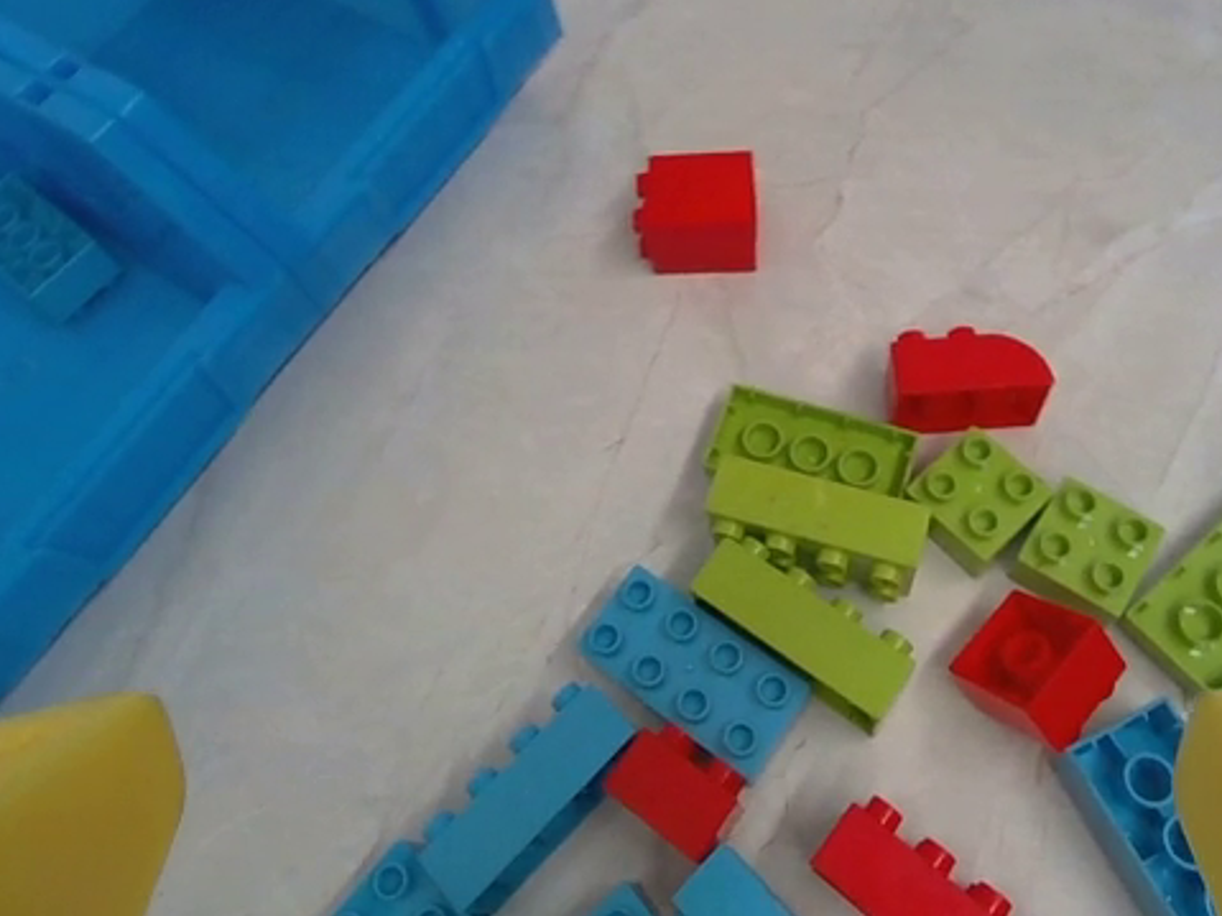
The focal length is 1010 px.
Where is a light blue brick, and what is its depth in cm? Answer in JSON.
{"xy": [483, 850], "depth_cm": 26.1}
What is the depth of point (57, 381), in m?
0.385
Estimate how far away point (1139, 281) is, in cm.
35.0
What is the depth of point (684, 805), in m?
0.259
